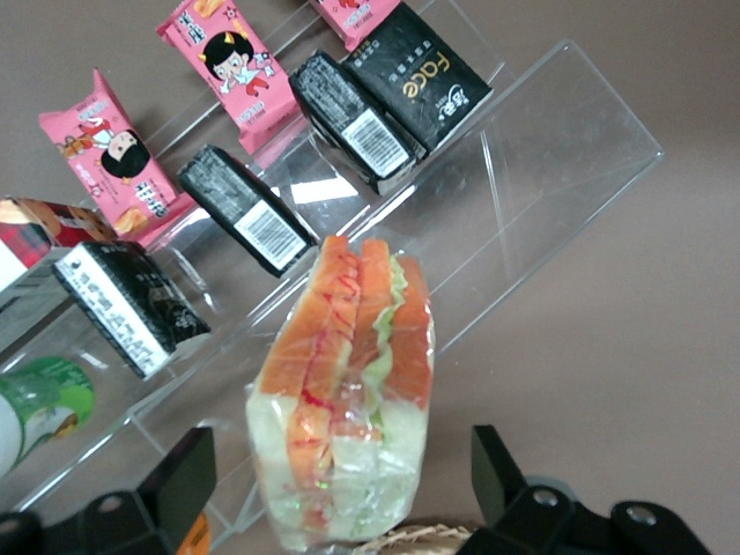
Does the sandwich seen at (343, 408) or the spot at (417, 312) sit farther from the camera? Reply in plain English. The farther one is the spot at (417, 312).
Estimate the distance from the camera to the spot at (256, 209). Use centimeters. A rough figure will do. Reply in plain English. The depth is 22 cm.
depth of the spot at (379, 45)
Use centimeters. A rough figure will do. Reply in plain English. I'd estimate 25 cm.
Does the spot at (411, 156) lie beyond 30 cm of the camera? no
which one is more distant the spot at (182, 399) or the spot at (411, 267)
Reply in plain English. The spot at (182, 399), I'd say.
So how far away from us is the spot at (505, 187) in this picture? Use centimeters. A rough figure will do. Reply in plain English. That's 37 cm.
